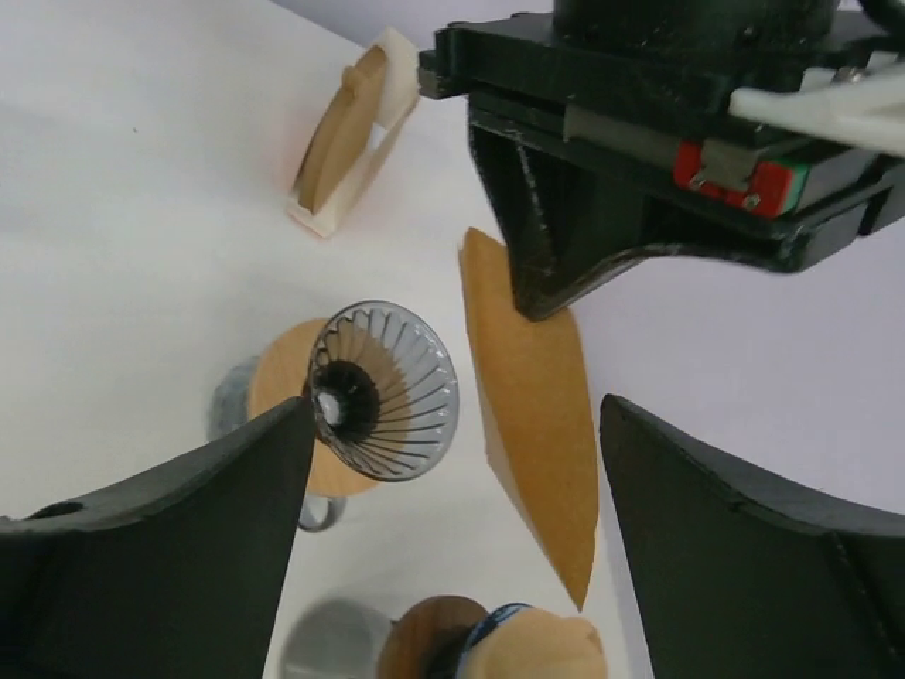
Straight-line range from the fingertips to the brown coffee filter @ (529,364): 1.6 in.
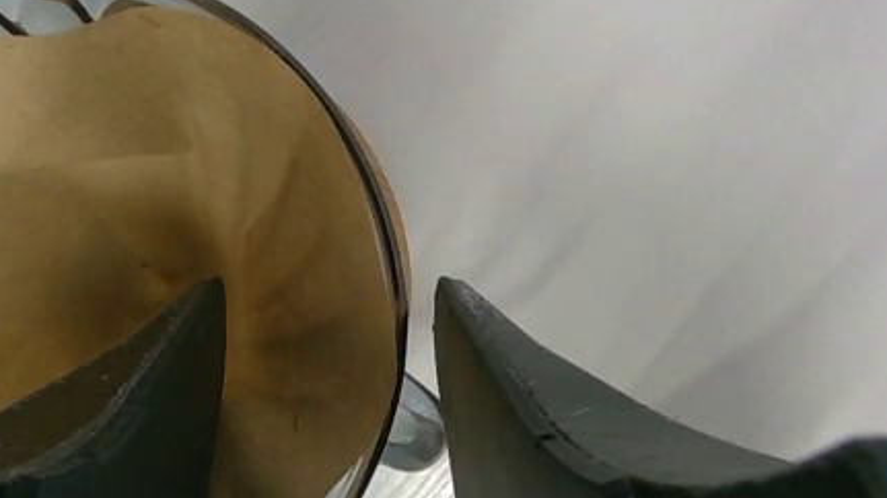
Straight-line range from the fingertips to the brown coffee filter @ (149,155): 1.6 in.
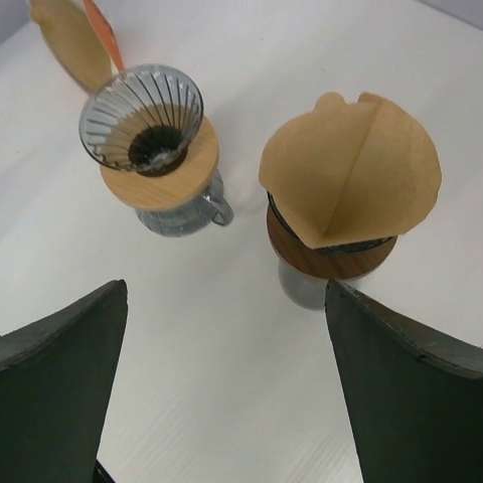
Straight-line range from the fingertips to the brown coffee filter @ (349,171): 6.7 in.
